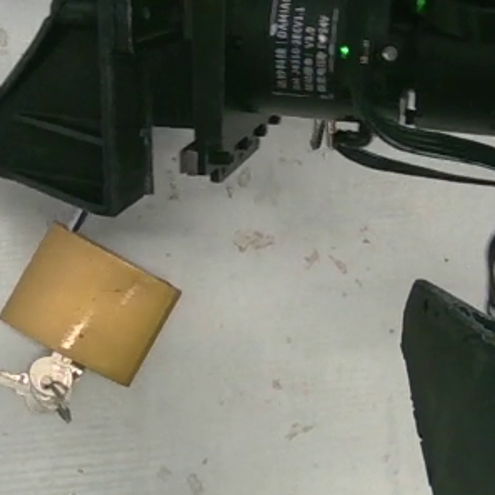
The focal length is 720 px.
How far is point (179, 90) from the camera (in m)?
0.247
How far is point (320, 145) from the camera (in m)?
0.388
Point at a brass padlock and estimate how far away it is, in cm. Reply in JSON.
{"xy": [89, 304], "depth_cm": 32.6}
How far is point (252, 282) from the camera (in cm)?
36.9
